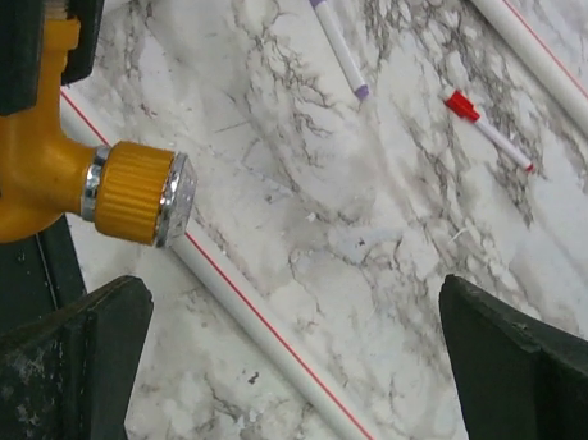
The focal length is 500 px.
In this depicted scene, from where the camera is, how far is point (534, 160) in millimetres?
475

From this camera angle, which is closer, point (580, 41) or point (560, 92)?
point (560, 92)

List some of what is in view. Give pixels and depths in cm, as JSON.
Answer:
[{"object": "purple-capped pen", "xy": [336, 35], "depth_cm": 44.2}, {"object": "white pipe", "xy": [282, 356], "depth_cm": 35.3}]

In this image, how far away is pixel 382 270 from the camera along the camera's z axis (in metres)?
0.411

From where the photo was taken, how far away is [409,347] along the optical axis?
0.401 meters

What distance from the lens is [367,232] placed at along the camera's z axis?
0.415 meters

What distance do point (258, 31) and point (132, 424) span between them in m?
0.325

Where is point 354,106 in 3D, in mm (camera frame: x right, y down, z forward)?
(53, -99, 440)

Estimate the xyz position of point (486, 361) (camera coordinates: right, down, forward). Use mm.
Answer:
(42, 31, 107)

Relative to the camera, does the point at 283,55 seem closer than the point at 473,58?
Yes

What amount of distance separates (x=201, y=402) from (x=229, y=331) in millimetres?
52

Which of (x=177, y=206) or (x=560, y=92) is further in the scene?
(x=560, y=92)

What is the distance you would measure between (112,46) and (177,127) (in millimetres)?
82

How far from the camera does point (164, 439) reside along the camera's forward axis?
0.344 metres

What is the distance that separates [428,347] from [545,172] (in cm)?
21.2

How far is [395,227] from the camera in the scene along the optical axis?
423 mm

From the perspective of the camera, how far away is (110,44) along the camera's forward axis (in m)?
0.399

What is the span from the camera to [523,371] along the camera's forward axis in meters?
0.087
